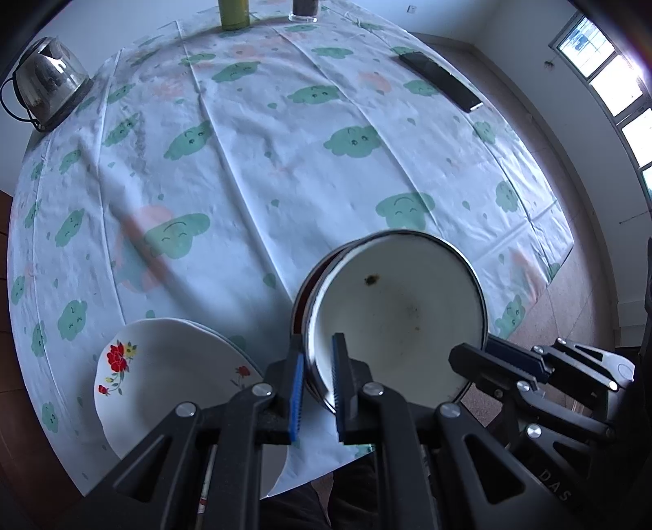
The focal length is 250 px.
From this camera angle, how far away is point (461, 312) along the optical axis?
13.4cm

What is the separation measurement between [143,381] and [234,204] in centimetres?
18.7

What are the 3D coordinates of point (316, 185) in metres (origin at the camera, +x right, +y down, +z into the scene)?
(-0.003, -0.091, 0.231)

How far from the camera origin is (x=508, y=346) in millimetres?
109

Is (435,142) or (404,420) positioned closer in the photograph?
(404,420)

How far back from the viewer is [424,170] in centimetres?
24.8

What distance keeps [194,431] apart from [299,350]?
0.192 feet

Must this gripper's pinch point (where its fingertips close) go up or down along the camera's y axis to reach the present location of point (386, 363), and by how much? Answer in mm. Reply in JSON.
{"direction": "down", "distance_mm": 22}

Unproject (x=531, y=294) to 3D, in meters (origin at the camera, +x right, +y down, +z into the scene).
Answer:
(0.281, 0.020, 0.241)

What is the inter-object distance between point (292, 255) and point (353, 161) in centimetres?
12.2

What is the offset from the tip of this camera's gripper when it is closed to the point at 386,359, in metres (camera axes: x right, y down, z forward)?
(0.046, 0.019, 0.026)

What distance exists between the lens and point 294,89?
254 millimetres

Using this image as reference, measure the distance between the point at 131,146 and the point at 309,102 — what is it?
9.43 inches

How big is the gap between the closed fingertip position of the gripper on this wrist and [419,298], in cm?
7.7

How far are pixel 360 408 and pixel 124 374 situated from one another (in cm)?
20.3

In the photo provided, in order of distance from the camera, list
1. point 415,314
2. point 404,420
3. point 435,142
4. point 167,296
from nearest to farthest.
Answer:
1. point 404,420
2. point 415,314
3. point 167,296
4. point 435,142

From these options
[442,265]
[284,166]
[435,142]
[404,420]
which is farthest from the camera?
[435,142]

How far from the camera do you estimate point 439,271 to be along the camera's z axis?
0.454 ft

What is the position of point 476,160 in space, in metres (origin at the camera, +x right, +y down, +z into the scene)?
(0.218, -0.164, 0.264)

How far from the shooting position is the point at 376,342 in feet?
0.52

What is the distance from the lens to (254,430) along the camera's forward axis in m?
0.06

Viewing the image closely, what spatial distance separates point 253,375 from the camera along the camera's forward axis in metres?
0.16

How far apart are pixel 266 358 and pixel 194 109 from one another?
309mm

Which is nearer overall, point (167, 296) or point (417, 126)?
point (167, 296)

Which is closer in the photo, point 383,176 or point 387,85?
point 383,176

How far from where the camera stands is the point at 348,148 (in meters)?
0.24

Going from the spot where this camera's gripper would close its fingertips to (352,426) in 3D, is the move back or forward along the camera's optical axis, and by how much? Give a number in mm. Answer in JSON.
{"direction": "back", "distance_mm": 64}
